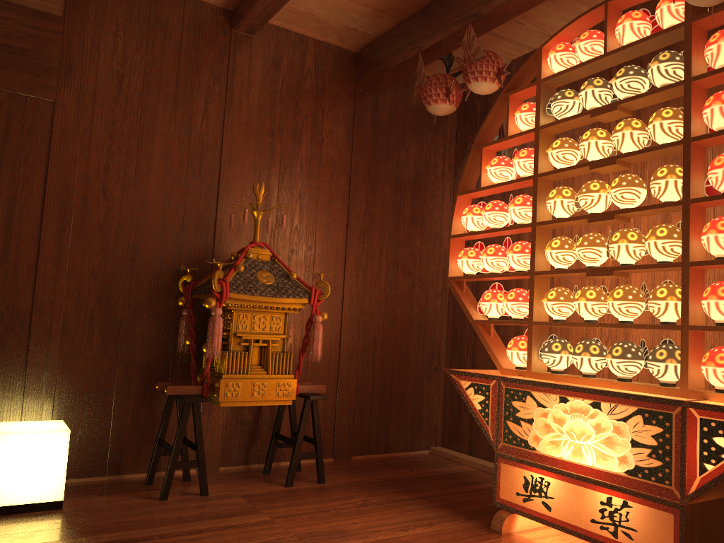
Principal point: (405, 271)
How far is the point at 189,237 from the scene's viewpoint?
10.8 feet

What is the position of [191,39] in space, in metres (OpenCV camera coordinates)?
(-1.15, -1.25, 3.36)

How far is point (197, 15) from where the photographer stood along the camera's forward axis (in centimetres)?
338

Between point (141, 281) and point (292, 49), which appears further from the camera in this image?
point (292, 49)

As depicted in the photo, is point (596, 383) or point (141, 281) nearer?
point (596, 383)

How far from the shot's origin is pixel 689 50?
7.35 ft

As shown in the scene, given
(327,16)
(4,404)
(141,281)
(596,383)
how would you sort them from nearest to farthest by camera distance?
(596,383), (4,404), (141,281), (327,16)

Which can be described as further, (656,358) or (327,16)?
(327,16)

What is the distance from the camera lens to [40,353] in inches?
114

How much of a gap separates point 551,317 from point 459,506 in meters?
1.17

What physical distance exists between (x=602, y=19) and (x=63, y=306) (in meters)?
2.78

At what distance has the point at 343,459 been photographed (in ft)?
12.3

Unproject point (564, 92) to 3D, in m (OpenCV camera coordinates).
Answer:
(0.69, -0.78, 2.73)

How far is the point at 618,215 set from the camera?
2.45 m

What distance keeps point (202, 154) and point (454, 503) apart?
221 cm

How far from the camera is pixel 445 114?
3140mm

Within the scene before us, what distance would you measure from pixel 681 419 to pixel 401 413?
7.37 ft

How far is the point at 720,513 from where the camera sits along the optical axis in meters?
2.06

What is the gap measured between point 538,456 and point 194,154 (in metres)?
2.31

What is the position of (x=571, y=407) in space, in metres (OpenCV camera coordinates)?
(0.63, 0.52, 2.37)

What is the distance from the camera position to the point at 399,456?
3948mm

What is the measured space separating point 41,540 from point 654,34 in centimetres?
288

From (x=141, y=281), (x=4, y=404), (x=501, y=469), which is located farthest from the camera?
(x=141, y=281)
